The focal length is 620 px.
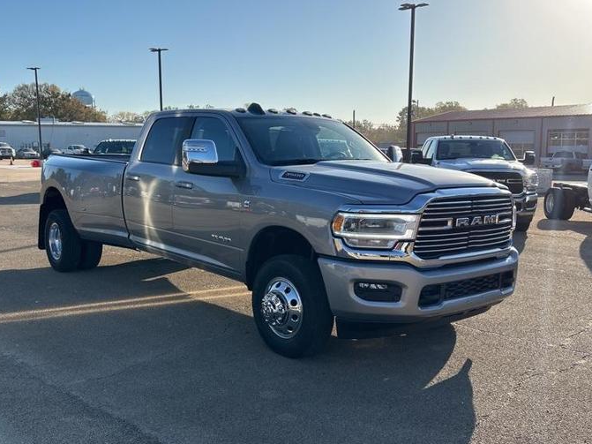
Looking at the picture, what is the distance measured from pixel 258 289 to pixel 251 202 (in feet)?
2.44

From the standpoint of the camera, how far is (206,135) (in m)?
6.22

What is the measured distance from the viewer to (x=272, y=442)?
3.65 metres

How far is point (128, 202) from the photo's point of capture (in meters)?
7.04

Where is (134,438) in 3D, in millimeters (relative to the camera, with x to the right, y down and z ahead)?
(-965, 1291, 3689)

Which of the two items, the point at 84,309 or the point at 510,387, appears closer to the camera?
the point at 510,387

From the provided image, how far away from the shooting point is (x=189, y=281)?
25.8 feet

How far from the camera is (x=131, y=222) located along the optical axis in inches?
278

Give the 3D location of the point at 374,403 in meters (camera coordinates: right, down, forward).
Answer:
(0.53, 1.24, 4.23)

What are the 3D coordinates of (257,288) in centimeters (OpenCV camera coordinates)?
(-32, 55, 517)

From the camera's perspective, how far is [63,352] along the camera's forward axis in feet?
16.9

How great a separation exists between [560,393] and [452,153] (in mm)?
9348

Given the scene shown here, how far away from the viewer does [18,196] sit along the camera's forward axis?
20.7m

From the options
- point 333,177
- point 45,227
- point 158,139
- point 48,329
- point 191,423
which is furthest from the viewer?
point 45,227

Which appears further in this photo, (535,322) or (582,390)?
(535,322)

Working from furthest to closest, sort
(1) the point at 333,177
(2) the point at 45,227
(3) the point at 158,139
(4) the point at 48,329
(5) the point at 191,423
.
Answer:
(2) the point at 45,227, (3) the point at 158,139, (4) the point at 48,329, (1) the point at 333,177, (5) the point at 191,423

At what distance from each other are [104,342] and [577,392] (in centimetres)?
381

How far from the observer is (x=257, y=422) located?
392cm

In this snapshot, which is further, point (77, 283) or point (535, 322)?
point (77, 283)

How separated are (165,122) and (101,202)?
1.42 metres

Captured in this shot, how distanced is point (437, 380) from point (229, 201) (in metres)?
2.33

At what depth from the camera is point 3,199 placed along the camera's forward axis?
64.2 feet

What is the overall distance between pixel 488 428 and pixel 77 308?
14.5ft
